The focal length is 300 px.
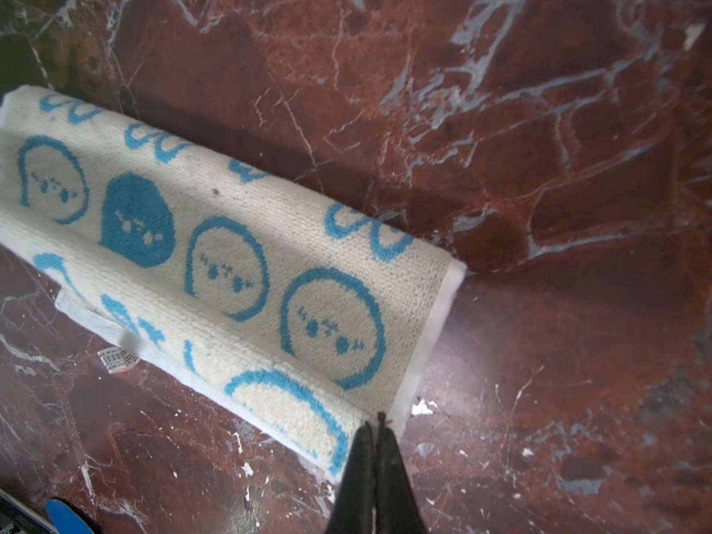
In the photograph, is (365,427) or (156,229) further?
(156,229)

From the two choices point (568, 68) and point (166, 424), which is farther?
point (166, 424)

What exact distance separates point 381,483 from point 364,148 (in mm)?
117

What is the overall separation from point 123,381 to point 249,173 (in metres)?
0.22

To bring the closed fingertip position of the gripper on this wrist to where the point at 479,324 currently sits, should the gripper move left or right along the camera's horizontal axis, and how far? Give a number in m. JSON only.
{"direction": "right", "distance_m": 0.052}

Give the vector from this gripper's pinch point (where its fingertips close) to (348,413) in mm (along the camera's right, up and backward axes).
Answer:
(-6, 5, -6)

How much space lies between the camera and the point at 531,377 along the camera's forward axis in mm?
129

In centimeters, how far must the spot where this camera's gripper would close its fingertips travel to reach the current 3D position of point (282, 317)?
5.7

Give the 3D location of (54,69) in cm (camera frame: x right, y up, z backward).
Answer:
(-18.7, 11.6, -19.8)

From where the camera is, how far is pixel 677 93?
92 mm

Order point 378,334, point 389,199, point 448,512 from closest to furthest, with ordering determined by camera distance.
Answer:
point 378,334 → point 389,199 → point 448,512

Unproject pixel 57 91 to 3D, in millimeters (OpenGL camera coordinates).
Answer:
(-189, 105, -201)

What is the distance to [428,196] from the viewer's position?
5.07 inches

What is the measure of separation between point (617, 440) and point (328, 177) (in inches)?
6.54

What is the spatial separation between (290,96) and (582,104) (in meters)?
0.12

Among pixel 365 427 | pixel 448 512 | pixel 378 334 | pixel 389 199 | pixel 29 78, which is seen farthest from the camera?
pixel 29 78

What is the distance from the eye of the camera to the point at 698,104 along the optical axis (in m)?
0.09

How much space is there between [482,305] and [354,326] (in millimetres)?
58

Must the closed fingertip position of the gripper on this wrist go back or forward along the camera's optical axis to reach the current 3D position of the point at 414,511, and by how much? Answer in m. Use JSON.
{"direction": "back", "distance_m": 0.033}

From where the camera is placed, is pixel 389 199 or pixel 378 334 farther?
pixel 389 199

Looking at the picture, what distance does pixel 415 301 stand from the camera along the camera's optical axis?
11.0cm

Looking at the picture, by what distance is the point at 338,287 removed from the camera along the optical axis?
0.12 metres

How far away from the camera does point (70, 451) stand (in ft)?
1.03

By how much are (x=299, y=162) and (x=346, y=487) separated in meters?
0.13

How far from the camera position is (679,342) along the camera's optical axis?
106 mm

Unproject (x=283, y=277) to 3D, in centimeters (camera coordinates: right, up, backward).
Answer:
(-3.0, -0.4, -12.9)

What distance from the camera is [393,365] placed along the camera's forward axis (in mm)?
111
